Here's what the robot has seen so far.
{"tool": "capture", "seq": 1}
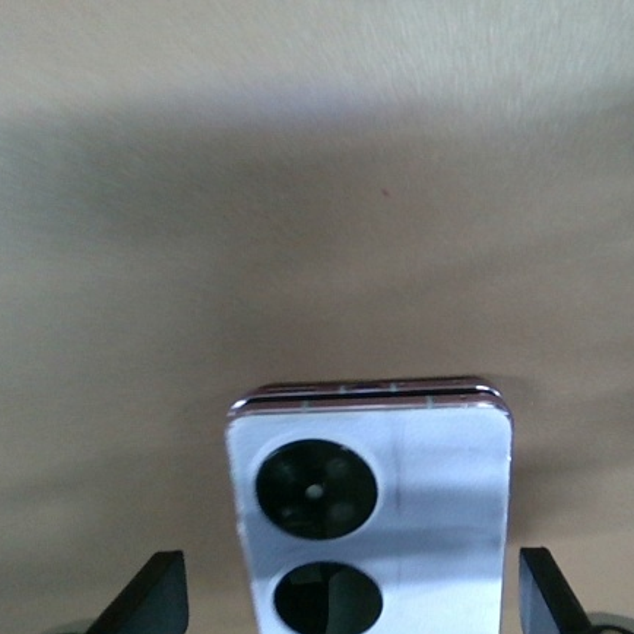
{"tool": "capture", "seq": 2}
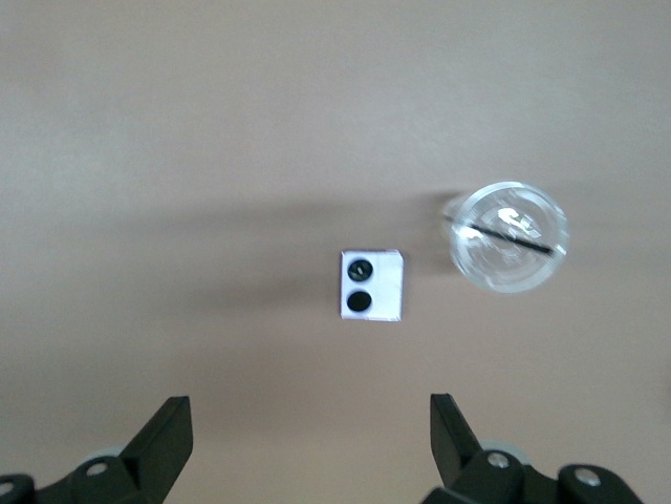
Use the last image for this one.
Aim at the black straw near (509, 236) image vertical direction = up
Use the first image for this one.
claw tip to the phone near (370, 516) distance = 21 mm
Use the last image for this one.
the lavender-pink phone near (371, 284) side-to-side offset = 55 mm right
